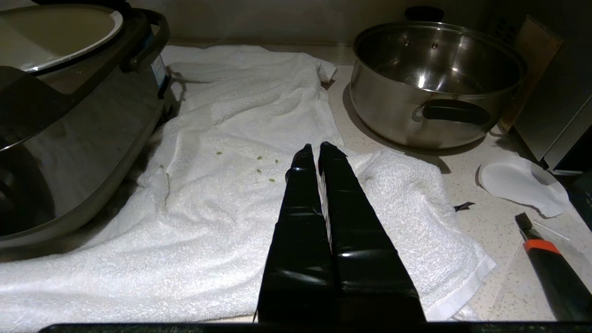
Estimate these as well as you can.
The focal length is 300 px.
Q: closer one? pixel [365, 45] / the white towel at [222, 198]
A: The white towel at [222, 198] is closer.
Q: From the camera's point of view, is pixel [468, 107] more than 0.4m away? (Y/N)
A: N
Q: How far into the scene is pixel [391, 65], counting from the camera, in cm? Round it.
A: 55cm.
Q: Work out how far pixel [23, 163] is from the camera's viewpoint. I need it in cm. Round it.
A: It's about 25cm away.
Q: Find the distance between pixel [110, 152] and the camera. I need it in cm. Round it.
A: Its depth is about 33cm.
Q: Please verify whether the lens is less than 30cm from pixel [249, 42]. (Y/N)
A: N
